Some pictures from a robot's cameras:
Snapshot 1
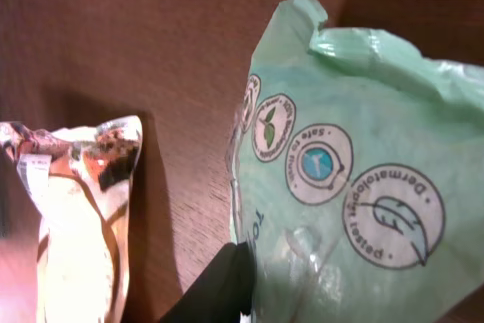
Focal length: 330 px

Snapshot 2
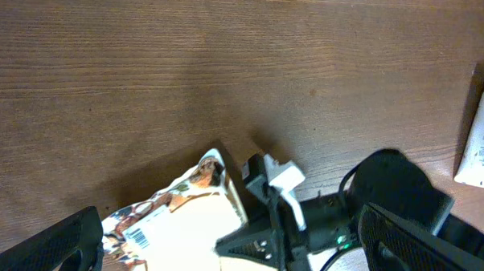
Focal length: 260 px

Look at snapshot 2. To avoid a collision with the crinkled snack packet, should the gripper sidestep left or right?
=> Right.
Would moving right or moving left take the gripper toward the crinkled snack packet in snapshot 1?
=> Left.
